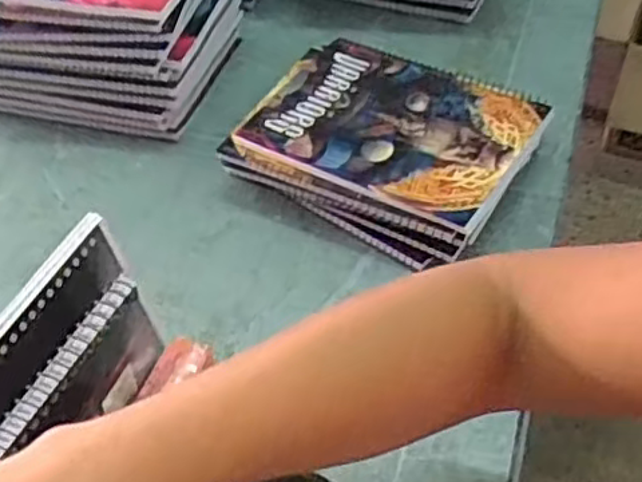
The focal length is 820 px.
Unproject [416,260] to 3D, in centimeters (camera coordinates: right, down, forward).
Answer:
(6.9, 1.4, 58.7)

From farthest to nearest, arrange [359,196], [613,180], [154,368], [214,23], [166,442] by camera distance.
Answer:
[613,180], [214,23], [359,196], [154,368], [166,442]

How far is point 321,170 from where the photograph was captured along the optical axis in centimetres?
59.5

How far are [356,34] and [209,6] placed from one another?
6.37 inches

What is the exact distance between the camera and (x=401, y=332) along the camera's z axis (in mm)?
325

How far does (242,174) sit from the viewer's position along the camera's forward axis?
629 mm

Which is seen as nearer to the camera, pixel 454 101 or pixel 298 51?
pixel 454 101

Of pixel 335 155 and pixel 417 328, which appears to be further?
pixel 335 155

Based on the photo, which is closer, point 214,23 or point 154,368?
point 154,368

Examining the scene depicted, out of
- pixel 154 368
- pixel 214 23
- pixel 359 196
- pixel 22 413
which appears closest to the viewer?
pixel 22 413

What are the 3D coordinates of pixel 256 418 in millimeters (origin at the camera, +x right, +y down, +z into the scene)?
(-24, 65, 299)

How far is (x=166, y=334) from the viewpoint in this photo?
0.567 meters

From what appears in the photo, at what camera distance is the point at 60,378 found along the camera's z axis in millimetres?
326

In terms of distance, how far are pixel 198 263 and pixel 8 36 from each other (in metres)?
0.245

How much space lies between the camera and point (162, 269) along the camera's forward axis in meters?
0.596

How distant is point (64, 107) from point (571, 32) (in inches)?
18.85

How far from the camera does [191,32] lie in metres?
0.679

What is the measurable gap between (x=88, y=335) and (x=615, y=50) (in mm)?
1925

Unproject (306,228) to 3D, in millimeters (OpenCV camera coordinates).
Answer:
(-11, -10, 625)

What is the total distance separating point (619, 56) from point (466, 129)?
5.313ft

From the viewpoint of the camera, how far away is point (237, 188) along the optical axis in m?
0.640

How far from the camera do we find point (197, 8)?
67.7cm

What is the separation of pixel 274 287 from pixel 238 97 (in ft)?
0.756
